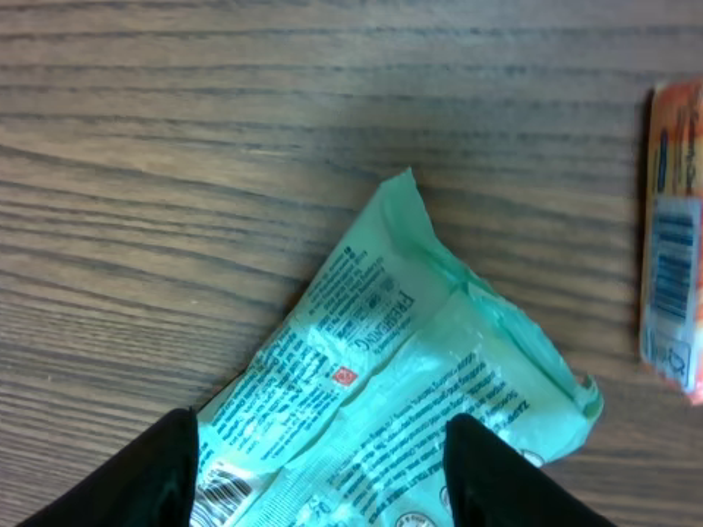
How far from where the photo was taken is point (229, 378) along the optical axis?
5.97 inches

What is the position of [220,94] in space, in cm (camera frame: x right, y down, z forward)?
(-3.7, -4.8, 13.2)

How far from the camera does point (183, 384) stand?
154mm

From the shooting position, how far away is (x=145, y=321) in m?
0.150

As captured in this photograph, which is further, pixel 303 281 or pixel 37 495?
pixel 37 495

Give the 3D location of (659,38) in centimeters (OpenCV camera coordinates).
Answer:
(7.6, -5.6, 12.0)

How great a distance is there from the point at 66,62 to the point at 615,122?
0.503 ft

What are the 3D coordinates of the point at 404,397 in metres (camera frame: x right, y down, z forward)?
(0.013, 0.034, 0.121)

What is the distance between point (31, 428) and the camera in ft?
0.535

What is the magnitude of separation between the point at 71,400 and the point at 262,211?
97 mm

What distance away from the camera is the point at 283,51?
12.8cm

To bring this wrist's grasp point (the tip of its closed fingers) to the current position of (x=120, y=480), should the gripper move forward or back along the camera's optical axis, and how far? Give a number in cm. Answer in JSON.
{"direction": "back", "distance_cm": 3.2}

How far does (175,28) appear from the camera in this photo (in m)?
0.129

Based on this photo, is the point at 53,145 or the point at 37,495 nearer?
the point at 53,145

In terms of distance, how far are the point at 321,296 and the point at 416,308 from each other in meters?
0.024

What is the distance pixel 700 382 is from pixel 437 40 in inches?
4.11

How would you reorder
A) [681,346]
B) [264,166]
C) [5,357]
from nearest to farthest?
[681,346] → [264,166] → [5,357]

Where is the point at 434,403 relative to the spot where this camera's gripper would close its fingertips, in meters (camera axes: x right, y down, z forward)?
(0.026, 0.000, 0.024)

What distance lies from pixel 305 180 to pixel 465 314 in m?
0.058

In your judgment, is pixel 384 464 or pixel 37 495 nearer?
pixel 384 464

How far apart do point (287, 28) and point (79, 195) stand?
8.1 cm

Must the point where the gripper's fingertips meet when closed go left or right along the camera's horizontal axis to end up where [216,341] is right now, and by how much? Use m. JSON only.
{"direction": "left", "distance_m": 0.038}

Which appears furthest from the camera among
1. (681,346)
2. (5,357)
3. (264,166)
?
(5,357)

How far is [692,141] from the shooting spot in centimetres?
10.6

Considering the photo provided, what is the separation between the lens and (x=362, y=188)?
13.5 centimetres

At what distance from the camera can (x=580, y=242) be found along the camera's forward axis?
0.436 ft

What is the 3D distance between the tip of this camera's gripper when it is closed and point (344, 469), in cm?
4.2
